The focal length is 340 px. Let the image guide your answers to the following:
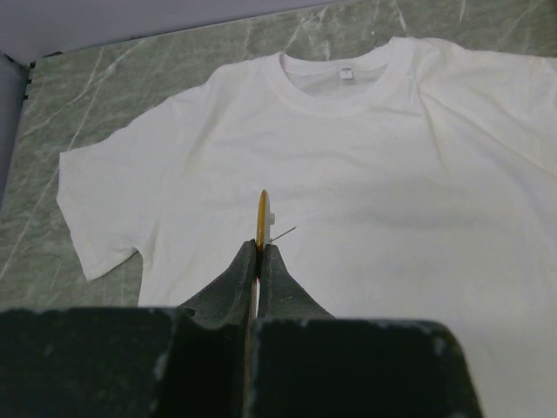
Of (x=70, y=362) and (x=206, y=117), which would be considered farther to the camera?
(x=206, y=117)

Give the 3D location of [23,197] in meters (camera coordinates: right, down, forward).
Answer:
(-0.340, -0.019, 0.450)

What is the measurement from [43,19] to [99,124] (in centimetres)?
17.3

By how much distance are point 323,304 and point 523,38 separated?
1.243ft

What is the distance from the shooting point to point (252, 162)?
0.40 metres

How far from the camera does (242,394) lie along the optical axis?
0.232 feet

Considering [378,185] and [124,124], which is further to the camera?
[124,124]

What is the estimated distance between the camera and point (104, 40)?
515 mm

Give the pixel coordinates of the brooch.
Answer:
(260, 214)

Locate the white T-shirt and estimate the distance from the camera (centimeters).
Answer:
[392,174], 36.7 centimeters

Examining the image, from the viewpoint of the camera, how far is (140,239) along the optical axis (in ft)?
1.31

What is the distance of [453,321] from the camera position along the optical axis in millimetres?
315

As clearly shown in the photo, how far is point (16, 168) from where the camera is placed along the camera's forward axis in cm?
46.6

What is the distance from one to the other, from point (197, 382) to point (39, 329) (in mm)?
22

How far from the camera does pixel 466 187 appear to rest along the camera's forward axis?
34.8 centimetres

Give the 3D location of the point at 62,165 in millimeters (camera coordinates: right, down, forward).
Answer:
(-277, -59, 434)

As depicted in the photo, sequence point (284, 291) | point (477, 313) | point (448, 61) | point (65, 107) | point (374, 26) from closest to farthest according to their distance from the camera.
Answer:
point (284, 291), point (477, 313), point (448, 61), point (374, 26), point (65, 107)

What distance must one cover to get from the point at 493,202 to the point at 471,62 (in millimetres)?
170

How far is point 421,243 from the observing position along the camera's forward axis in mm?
341
